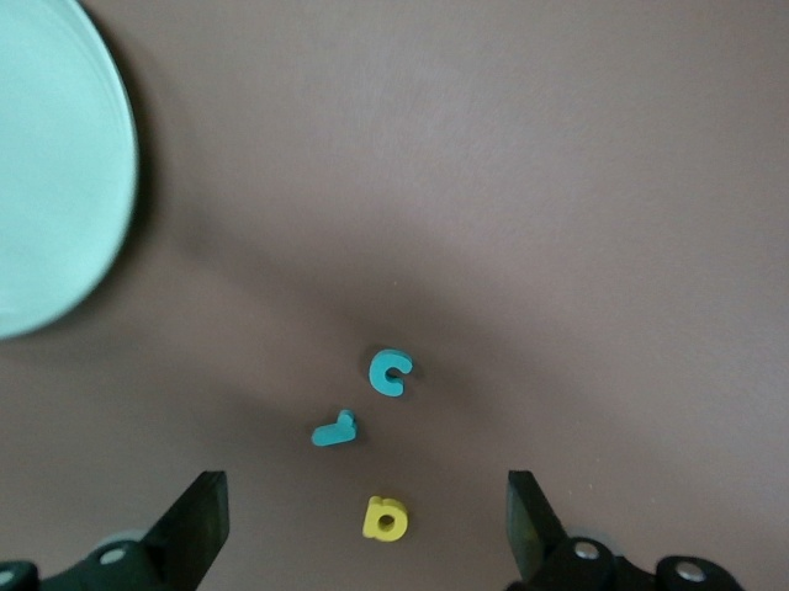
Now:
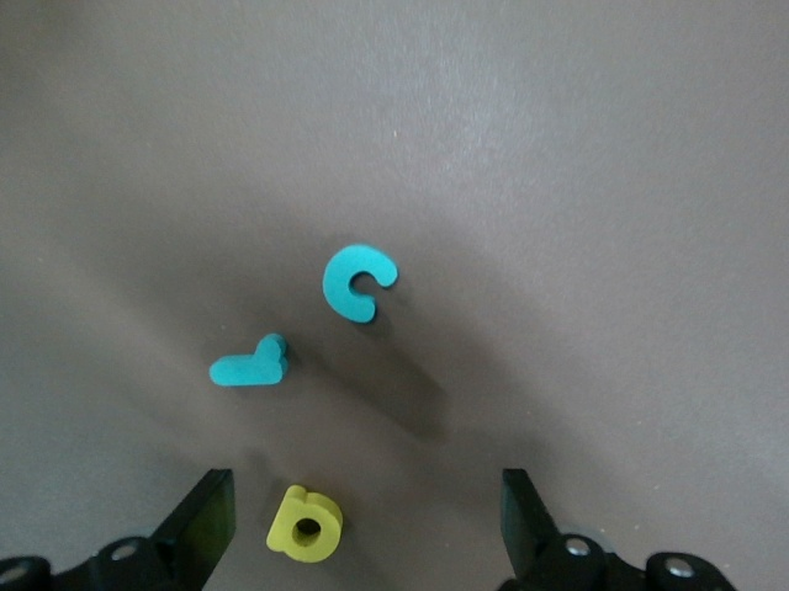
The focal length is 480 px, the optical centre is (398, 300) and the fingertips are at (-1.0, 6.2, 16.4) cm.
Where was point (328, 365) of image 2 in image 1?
[381, 423]
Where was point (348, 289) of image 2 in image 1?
[385, 378]
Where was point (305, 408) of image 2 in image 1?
[372, 451]
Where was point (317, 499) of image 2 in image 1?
[389, 502]
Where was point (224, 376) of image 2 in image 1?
[321, 439]
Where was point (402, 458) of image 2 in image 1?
[437, 470]
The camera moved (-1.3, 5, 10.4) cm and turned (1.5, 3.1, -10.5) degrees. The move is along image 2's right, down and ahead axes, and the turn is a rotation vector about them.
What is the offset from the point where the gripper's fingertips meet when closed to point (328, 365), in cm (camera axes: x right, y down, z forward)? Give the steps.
Same point in image 1: (381, 423)
Lens distortion: small
With the camera's turn undone = (381, 423) rotated by (-1.5, -3.1, 10.5) degrees = (331, 429)
Parallax in y = 429 - 365 = 64 px
Pixels from centre = 429 - 300 = 129 px
Depth = (focal length * move down - pixels from centre * move ahead) / parallax = (480 * 5 - 129 * 10.4) / 64 = (2400 - 1341.6) / 64 = 1058.4 / 64 = 16.5 cm
Right of the camera = (x - centre x) * depth / focal length = (328 - 398) * 16.5 / 480 = -2.4 cm
Down from the camera = (y - centre y) * depth / focal length = (365 - 300) * 16.5 / 480 = 2.2 cm
Offset = (right, down, depth) - fingertips = (-2.4, 2.2, 16.5) - (-1.0, 6.2, 16.4) = (-1.4, -4.0, 0.1) cm
Would the fingertips close on that exact spot? no
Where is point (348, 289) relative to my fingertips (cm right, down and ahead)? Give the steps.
Same point in image 1: (385, 378)
Lens distortion: small
With the camera's turn undone = (385, 378) rotated by (-1.5, -3.1, 10.5) degrees = (344, 385)
Parallax in y = 385 - 289 = 96 px
Pixels from centre = 385 - 300 = 85 px
Depth = (focal length * move down - pixels from centre * move ahead) / parallax = (480 * 5 - 85 * 10.4) / 96 = (2400 - 884) / 96 = 1516 / 96 = 15.8 cm
Right of the camera = (x - centre x) * depth / focal length = (348 - 398) * 15.8 / 480 = -1.6 cm
Down from the camera = (y - centre y) * depth / focal length = (289 - 300) * 15.8 / 480 = -0.4 cm
Offset = (right, down, depth) - fingertips = (-1.6, -0.4, 15.8) - (-1.0, 6.2, 16.4) = (-0.6, -6.6, -0.6) cm
Would the fingertips close on that exact spot? no
